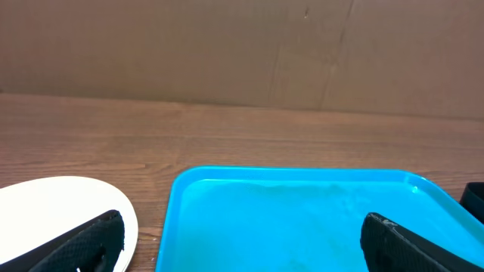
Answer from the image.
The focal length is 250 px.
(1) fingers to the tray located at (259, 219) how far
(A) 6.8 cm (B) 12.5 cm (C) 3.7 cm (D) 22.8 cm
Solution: (D) 22.8 cm
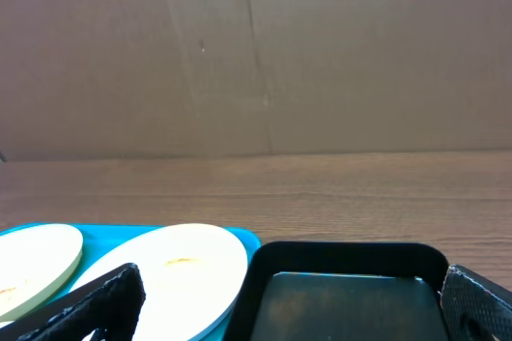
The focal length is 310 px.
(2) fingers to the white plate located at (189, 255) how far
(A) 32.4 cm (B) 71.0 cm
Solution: (A) 32.4 cm
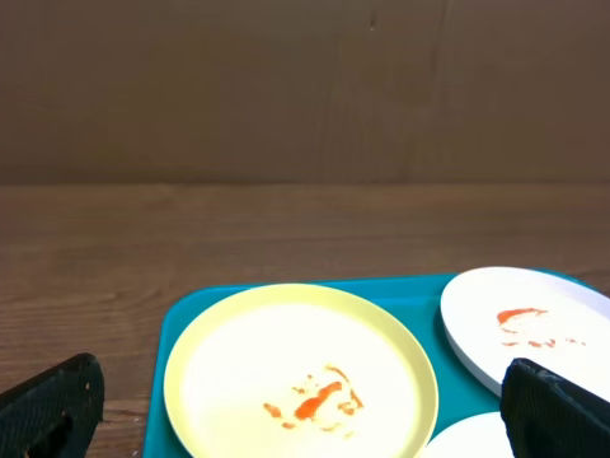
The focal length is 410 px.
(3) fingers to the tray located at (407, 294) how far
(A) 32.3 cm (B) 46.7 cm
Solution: (A) 32.3 cm
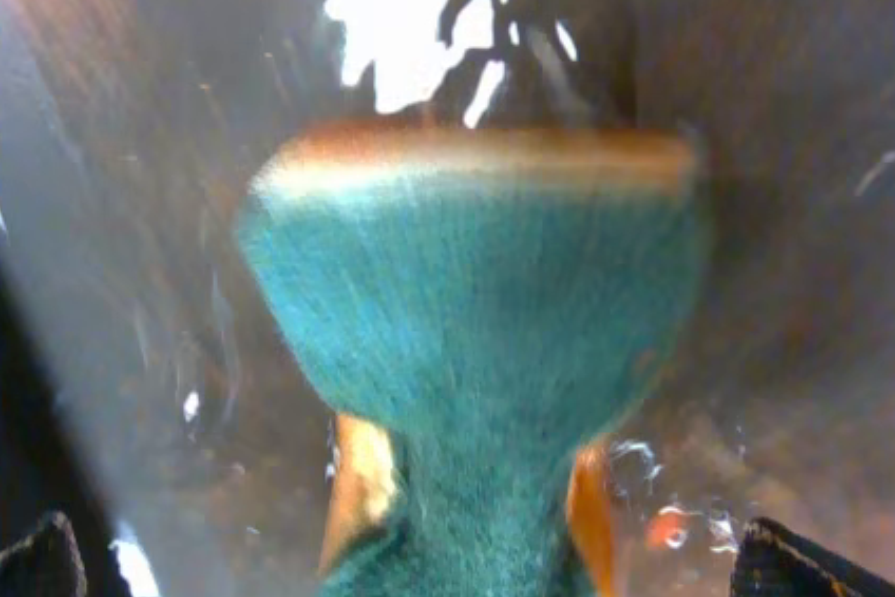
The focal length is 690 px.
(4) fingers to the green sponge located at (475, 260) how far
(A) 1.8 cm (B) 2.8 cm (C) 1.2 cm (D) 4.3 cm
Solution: (D) 4.3 cm
